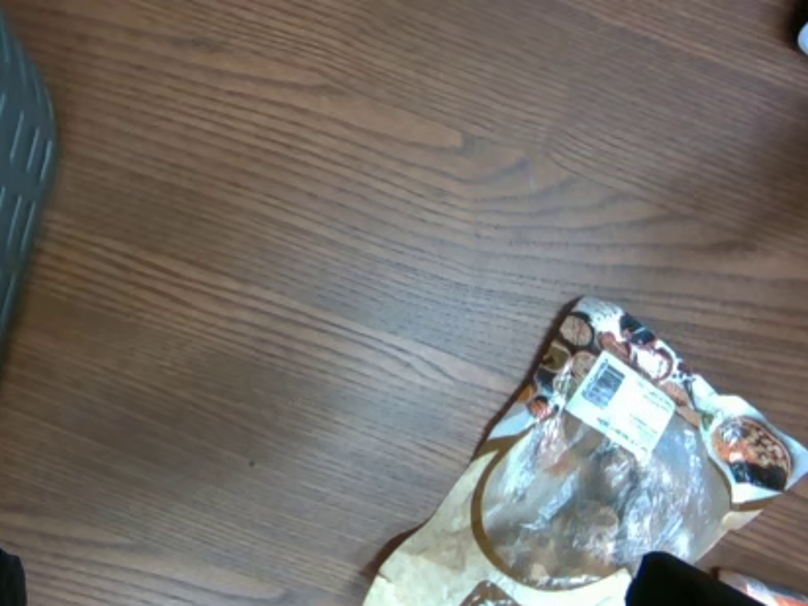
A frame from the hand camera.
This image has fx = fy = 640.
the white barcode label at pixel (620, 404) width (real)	4.9 cm
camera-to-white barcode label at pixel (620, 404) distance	34.6 cm
